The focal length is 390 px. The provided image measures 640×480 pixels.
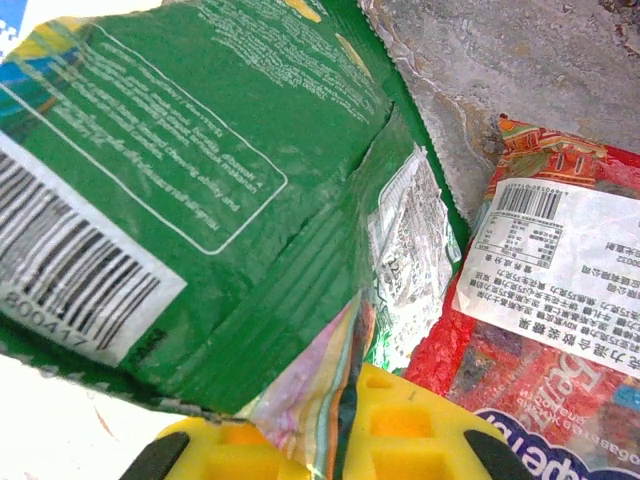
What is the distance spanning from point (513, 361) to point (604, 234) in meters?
0.058

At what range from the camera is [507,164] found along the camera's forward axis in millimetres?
170

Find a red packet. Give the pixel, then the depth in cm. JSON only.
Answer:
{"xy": [520, 350], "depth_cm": 15.0}

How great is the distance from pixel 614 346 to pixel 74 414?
0.872 feet

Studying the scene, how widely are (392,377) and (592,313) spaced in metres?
0.102

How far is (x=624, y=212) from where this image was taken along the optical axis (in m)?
0.141

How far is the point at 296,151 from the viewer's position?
7.0 cm

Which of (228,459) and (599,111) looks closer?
(228,459)

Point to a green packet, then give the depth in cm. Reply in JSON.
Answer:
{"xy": [229, 200], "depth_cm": 6.0}

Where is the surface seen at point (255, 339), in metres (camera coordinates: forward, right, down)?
(0.058, -0.010, 0.015)

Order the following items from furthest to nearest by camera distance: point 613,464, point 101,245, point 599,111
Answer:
1. point 599,111
2. point 613,464
3. point 101,245

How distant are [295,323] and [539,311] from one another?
4.92 inches

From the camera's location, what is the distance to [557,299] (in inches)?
5.76

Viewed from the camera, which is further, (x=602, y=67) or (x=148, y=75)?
(x=602, y=67)

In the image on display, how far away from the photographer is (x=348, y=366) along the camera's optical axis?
2.51 inches

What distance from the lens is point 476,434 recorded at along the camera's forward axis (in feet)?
0.200

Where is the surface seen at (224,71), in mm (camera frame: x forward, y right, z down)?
(71, -18, -31)

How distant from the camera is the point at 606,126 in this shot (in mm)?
183

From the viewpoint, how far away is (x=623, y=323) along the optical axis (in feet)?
0.450
